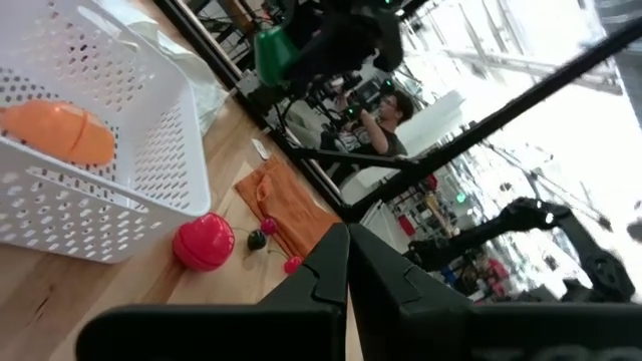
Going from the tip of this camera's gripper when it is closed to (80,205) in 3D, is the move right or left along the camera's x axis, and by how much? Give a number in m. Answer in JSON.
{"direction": "left", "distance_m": 0.143}

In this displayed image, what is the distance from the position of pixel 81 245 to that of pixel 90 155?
9.0 cm

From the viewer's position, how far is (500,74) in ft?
11.74

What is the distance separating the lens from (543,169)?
3730 mm

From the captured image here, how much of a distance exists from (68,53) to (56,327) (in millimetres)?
229

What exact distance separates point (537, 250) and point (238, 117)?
4093 millimetres

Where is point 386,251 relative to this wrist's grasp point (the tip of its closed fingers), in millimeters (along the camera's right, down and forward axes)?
(6, -2, -27)

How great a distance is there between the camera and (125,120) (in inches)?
13.27

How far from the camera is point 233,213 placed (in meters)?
0.42

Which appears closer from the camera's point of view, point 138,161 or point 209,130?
point 138,161

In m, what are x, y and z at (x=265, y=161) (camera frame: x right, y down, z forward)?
(-0.111, -0.041, 0.622)

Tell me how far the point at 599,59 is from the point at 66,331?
0.91 metres

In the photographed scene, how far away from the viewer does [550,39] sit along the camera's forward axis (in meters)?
2.94

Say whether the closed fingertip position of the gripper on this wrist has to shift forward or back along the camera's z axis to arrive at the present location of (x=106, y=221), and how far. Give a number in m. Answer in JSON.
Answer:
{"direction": "forward", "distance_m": 0.083}

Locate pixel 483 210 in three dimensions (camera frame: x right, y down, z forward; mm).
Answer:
(1955, 325, 3959)

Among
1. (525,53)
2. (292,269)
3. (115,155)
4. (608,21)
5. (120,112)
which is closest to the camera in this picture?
(115,155)

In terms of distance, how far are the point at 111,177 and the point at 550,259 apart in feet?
14.46

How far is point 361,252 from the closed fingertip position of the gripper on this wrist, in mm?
26

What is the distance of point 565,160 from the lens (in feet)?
11.33

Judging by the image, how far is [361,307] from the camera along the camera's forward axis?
85 millimetres

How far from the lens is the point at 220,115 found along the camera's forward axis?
585 millimetres

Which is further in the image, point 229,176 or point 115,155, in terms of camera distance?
point 229,176

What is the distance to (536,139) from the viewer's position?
3.74 metres

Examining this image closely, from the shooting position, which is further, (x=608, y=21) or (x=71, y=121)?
(x=608, y=21)

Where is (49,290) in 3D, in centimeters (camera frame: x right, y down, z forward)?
(-16.8, 6.6, 19.7)

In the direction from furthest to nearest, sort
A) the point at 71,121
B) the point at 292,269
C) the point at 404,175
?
1. the point at 404,175
2. the point at 292,269
3. the point at 71,121

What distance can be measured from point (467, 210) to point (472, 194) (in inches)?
8.40
